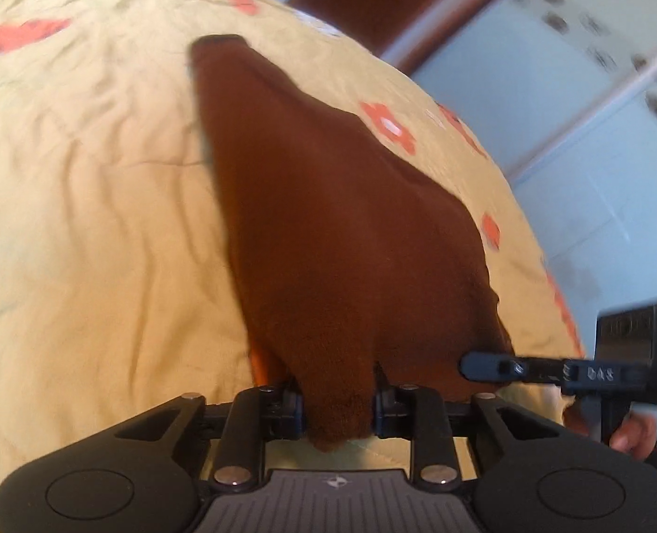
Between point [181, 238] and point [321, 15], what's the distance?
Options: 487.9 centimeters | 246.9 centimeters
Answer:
246.9 centimeters
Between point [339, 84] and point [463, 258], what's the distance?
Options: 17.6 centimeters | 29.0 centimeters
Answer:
29.0 centimeters
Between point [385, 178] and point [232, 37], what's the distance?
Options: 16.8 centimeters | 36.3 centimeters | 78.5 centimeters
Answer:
16.8 centimeters
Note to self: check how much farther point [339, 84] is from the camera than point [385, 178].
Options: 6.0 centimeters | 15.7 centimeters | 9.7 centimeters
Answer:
15.7 centimeters
